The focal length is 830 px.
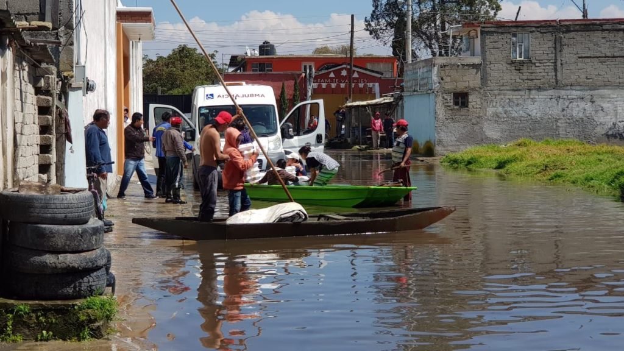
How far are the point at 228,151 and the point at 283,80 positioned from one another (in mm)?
43648

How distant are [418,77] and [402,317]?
104 feet

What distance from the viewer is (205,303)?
8.10 m

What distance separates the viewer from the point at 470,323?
728 centimetres

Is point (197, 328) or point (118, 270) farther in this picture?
point (118, 270)

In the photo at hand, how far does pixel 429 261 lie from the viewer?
413 inches

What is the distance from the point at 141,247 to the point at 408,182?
6465mm

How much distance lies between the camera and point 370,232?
12.5m

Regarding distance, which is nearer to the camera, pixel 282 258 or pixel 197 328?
pixel 197 328

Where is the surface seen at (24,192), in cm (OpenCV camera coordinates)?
(-241, 14, 698)

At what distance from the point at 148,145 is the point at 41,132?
27559mm

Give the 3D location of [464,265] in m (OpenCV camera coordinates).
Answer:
(1.85, 1.10, 10.12)

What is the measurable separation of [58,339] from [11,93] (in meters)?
3.02

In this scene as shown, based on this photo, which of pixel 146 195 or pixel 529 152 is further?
pixel 529 152

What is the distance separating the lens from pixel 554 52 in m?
35.2

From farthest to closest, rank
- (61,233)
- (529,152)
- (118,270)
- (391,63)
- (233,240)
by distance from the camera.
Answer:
(391,63)
(529,152)
(233,240)
(118,270)
(61,233)

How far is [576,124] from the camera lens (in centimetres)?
3544

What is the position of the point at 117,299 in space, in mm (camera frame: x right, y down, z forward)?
(-1869, 1190, 8000)

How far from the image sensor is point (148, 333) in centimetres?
689

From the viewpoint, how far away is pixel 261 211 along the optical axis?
39.2 feet

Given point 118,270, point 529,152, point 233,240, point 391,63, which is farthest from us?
point 391,63

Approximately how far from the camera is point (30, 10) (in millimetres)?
12000

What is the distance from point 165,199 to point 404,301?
9916 millimetres
